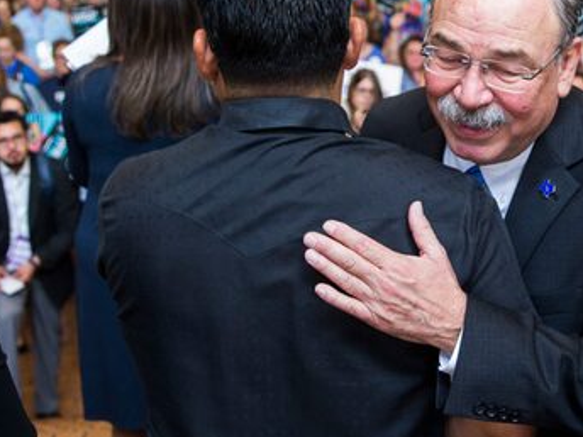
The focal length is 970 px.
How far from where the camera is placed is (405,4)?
295 inches

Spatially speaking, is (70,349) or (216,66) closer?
(216,66)

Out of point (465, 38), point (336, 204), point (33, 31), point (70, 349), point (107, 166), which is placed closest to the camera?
point (336, 204)

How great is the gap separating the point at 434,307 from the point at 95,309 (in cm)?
192

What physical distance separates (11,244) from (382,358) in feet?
12.1

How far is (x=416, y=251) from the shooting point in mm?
1335

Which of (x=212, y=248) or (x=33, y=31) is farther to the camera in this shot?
(x=33, y=31)

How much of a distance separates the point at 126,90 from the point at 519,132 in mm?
1388

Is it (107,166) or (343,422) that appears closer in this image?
(343,422)

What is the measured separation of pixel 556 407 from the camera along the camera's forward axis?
137 cm

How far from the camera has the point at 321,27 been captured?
1391 millimetres

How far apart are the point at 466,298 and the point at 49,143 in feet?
15.1

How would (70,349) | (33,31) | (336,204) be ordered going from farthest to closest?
(33,31), (70,349), (336,204)

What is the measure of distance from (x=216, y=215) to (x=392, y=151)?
0.85 ft

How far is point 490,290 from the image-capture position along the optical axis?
138cm

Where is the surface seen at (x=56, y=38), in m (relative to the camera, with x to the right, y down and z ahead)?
(-2.17, -1.70, 9.43)

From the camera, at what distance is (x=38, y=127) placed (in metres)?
5.80

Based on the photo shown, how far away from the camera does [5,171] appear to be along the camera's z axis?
4.81 meters

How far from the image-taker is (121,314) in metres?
1.54

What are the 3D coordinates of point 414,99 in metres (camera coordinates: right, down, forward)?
(0.27, -0.26, 2.08)

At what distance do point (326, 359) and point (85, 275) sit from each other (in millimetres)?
1822

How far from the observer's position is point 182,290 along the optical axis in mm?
1405

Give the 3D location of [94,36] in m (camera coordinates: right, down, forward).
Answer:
(-0.64, -0.61, 3.31)
